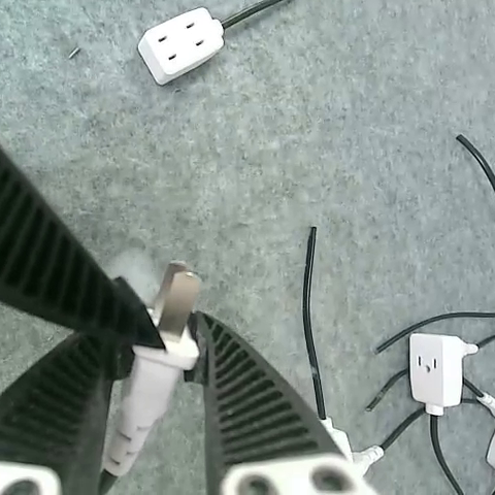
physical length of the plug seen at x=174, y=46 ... 58 mm
